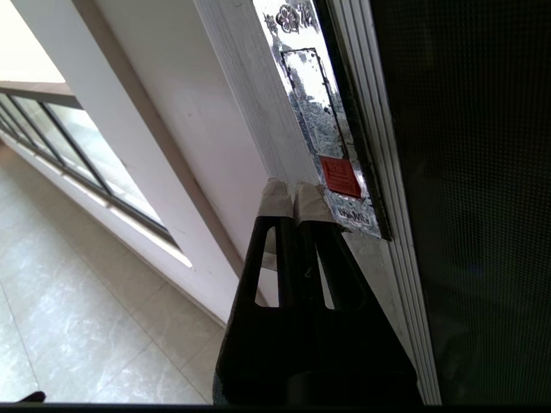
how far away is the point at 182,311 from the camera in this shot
Its depth is about 2018 millimetres.
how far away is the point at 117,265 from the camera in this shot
Its depth is about 2451 millimetres.
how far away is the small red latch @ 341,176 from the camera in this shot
Its depth is about 136 millimetres.
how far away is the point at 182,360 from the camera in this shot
Its depth is about 1794 millimetres.
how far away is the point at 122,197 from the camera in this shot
Its depth is about 1944 millimetres.
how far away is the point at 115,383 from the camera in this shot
Its depth is about 1803 millimetres.
